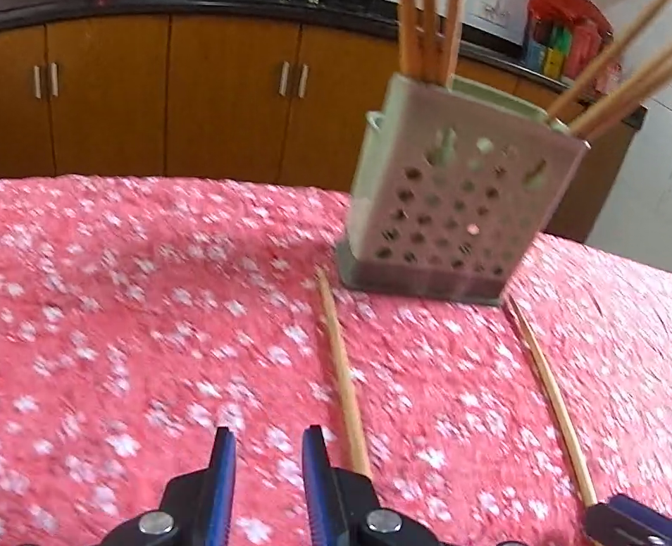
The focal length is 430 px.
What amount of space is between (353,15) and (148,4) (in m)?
0.631

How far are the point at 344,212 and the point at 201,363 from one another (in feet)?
0.677

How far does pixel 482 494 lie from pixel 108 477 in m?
0.176

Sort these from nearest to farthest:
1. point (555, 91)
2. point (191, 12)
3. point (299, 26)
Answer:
point (191, 12), point (299, 26), point (555, 91)

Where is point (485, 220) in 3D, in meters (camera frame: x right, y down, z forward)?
(0.098, -0.036, 0.272)

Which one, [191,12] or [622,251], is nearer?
[191,12]

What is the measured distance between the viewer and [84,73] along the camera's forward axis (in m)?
1.052

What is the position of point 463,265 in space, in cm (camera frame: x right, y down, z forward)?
(8.9, -0.7, 29.3)

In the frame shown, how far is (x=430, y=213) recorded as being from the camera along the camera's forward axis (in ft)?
0.863

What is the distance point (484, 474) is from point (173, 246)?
24.3cm

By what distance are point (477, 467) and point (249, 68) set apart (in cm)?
127.5

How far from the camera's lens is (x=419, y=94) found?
0.688ft

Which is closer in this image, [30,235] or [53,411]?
[53,411]

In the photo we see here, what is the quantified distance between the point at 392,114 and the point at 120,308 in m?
0.190

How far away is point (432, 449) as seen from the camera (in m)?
0.203

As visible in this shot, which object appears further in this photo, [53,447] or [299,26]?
[299,26]

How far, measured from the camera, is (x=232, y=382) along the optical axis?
0.207 m

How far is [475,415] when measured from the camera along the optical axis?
0.747 feet

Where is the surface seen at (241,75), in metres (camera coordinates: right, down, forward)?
(-0.264, -0.612, 1.204)

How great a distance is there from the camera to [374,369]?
0.238m

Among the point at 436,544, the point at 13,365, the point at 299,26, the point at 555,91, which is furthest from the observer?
the point at 555,91

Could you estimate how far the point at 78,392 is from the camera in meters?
0.177

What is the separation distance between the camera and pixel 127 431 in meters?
0.169
